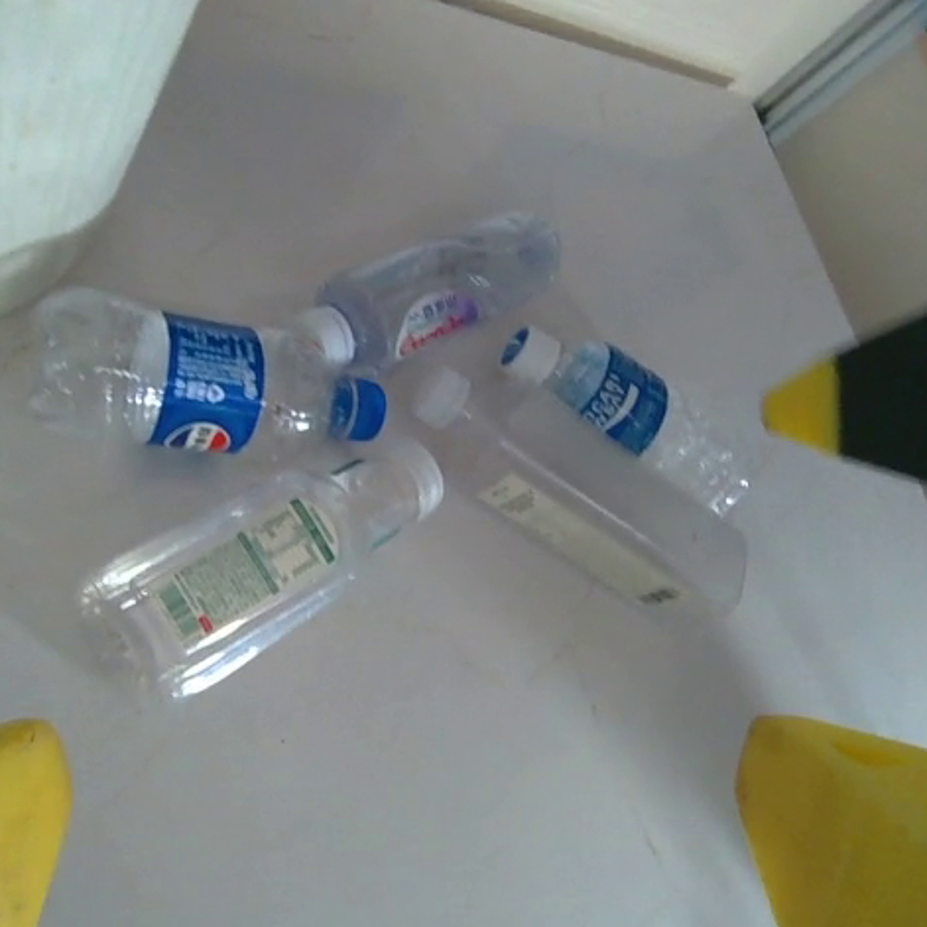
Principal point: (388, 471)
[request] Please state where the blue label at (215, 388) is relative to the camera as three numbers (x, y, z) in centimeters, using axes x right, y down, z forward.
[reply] (-7.0, -3.3, 31.2)
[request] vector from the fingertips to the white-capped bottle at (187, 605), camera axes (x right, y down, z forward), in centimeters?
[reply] (-7.2, 1.2, 17.7)
